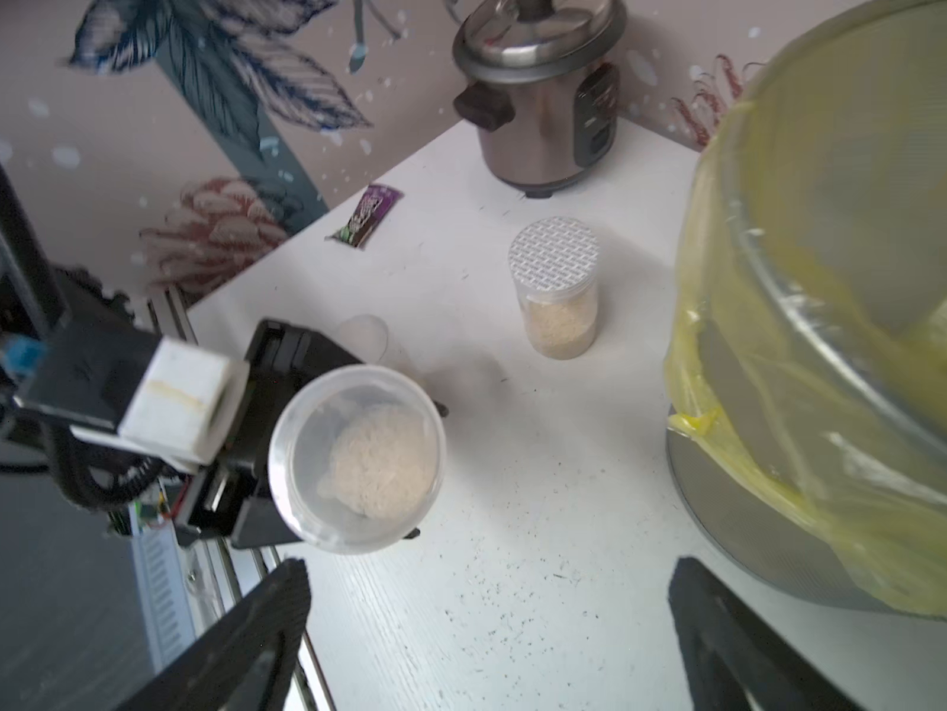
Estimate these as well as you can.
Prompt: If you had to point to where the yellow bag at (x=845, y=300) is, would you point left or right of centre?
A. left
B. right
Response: B

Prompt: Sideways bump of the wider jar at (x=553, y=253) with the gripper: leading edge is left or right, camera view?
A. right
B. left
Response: A

